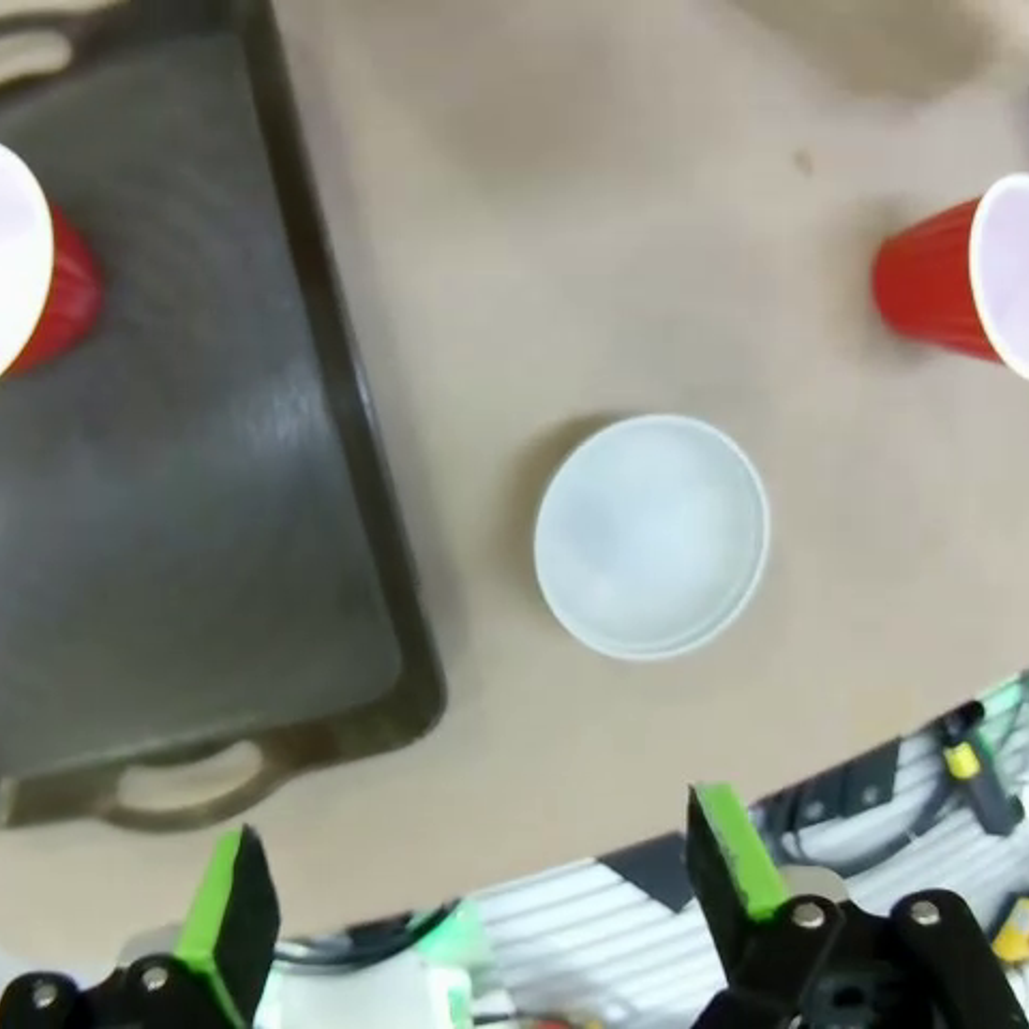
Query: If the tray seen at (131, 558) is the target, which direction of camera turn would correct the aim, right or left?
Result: left
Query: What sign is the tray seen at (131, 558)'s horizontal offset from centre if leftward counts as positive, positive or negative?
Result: positive
